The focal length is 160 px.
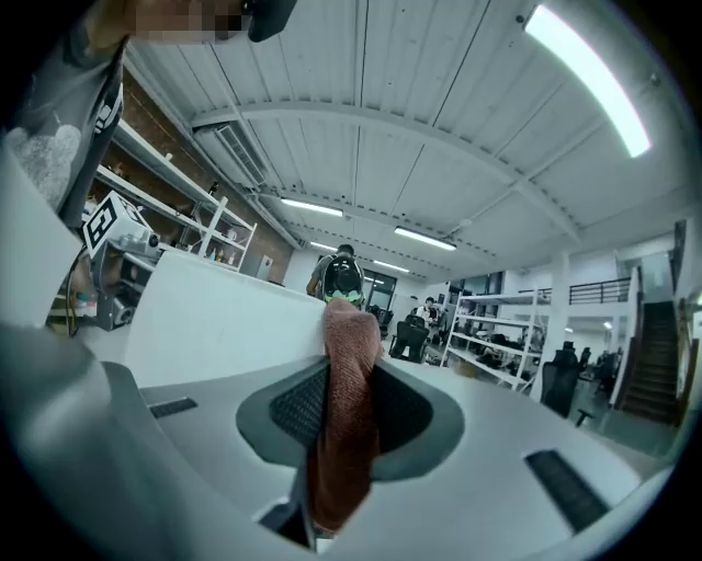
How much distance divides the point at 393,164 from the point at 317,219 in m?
2.82

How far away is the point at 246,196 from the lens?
10.609 ft

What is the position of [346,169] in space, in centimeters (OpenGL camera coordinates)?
(-10.2, 160.2, -221.3)

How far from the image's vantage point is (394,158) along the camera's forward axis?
1.77 metres

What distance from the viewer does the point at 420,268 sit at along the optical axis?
16.382 feet

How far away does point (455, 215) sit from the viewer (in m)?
2.38

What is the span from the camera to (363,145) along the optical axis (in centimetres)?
170.7

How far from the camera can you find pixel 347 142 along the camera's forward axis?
173.4 cm

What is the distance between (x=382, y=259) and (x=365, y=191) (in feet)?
8.92

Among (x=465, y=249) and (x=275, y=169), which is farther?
(x=465, y=249)

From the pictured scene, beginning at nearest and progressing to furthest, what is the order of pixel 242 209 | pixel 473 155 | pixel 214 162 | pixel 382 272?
pixel 473 155 < pixel 214 162 < pixel 242 209 < pixel 382 272

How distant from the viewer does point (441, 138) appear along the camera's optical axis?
3.816ft

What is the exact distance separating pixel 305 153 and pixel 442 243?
2.67m

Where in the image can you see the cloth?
(344, 416)

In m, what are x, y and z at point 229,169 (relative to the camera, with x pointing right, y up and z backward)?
(-2.314, 2.031, -2.374)

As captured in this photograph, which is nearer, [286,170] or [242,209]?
[286,170]

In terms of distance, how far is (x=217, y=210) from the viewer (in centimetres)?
202.6

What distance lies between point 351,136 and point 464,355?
4.10 meters
